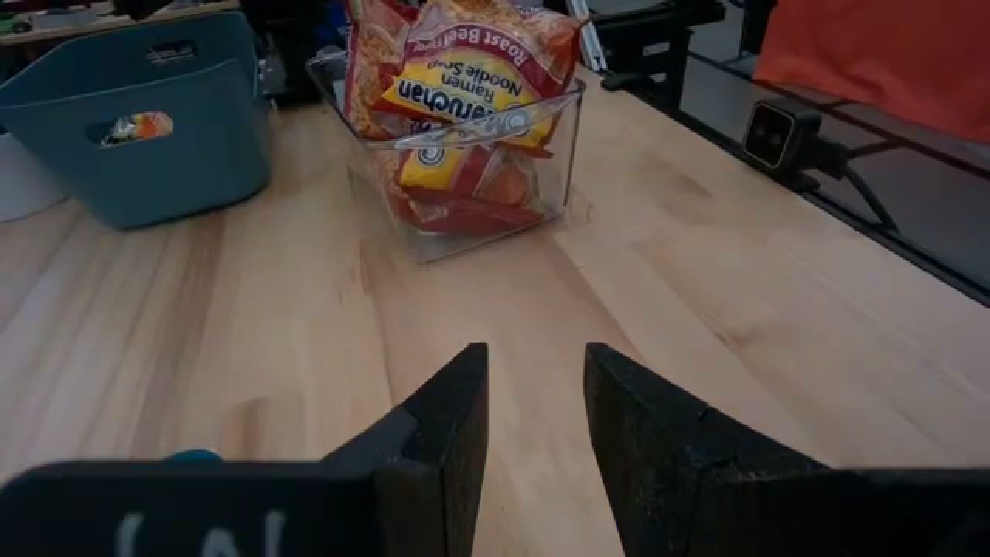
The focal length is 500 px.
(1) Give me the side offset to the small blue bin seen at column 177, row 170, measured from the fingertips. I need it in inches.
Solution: 11.3 inches left.
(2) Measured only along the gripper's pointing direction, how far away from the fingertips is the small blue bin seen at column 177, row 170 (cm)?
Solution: Roughly 33.3 centimeters.
